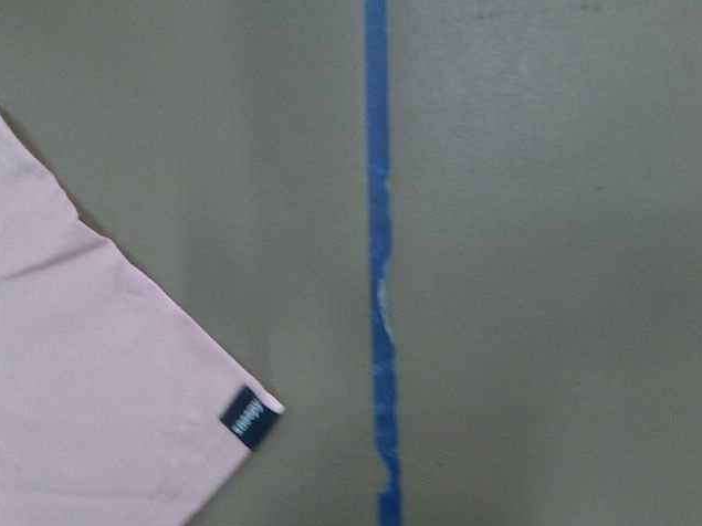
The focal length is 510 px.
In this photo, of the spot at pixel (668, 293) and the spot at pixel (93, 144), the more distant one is the spot at pixel (93, 144).
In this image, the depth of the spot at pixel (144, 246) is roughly 9 inches.
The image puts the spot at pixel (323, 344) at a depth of 9 inches.
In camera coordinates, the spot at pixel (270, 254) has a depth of 9 inches.
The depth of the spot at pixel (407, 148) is 9 inches.
